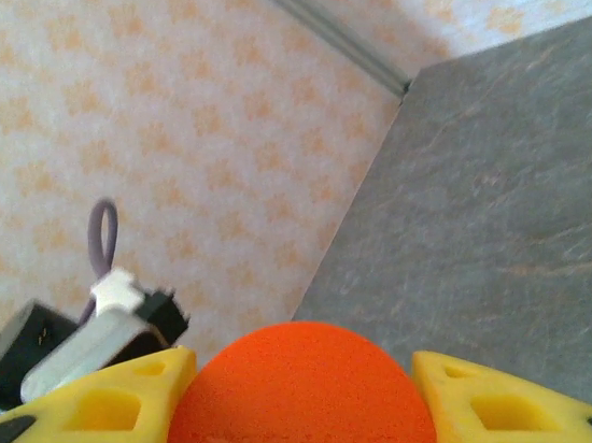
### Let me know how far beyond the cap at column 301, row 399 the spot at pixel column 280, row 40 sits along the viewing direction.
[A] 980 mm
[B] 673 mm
[B]

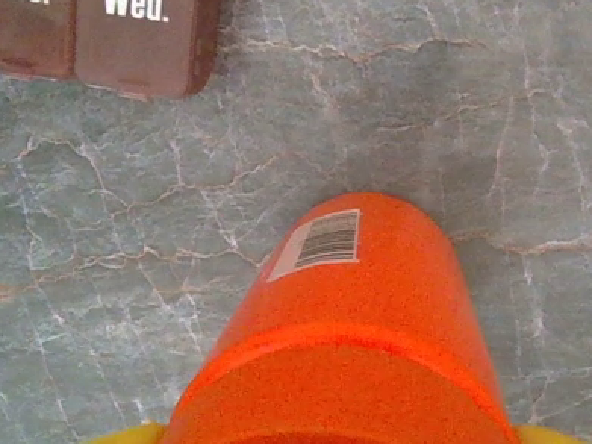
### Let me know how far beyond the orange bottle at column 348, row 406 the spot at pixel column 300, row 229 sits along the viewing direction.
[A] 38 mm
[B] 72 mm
[B]

